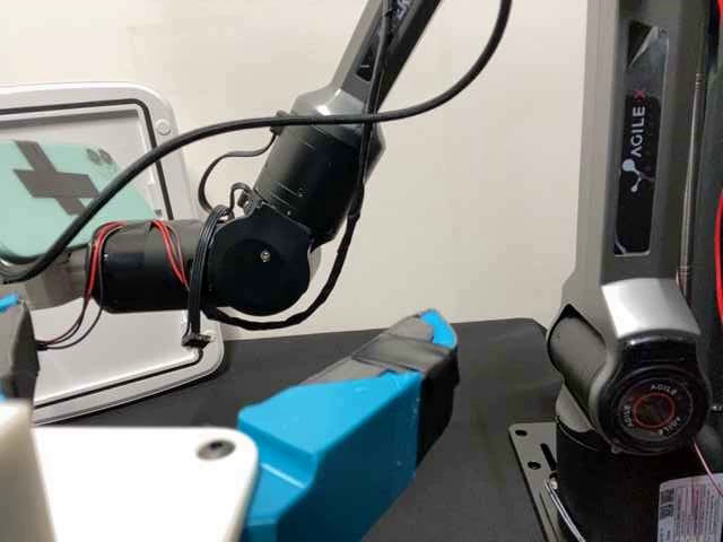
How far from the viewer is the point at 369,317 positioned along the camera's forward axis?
2.562ft

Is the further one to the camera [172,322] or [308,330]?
[308,330]

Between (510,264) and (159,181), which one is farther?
(510,264)

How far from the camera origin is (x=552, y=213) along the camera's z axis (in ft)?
2.417

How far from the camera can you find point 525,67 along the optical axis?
677mm

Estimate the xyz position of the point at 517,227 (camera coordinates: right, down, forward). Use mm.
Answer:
(233, -66, 742)

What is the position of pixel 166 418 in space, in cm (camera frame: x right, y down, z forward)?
(-22.1, 16.8, 58.7)

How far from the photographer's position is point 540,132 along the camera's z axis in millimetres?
702

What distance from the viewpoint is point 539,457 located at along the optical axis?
0.437 metres

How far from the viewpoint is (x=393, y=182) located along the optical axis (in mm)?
723

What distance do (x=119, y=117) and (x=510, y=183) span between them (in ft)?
1.671

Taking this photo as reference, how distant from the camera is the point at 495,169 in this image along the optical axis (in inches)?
28.24

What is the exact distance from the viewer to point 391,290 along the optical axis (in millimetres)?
770

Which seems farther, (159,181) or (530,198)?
(530,198)

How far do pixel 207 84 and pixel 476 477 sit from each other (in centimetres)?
57.5

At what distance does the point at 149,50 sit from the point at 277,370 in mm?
447

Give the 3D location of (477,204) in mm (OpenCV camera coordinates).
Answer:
(172, -98, 732)

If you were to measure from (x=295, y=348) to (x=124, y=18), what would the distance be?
48.4cm

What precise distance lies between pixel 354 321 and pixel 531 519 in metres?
0.439

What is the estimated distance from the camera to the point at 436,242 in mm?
748

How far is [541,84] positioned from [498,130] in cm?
7.8
